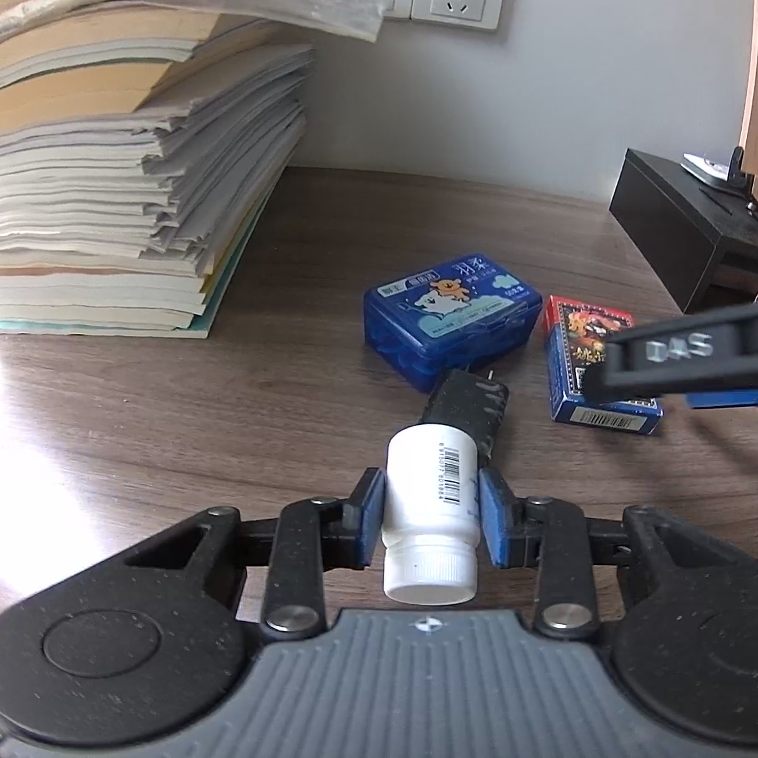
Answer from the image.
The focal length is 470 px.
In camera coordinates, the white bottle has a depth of 0.128 m.
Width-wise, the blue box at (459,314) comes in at 0.063 m.
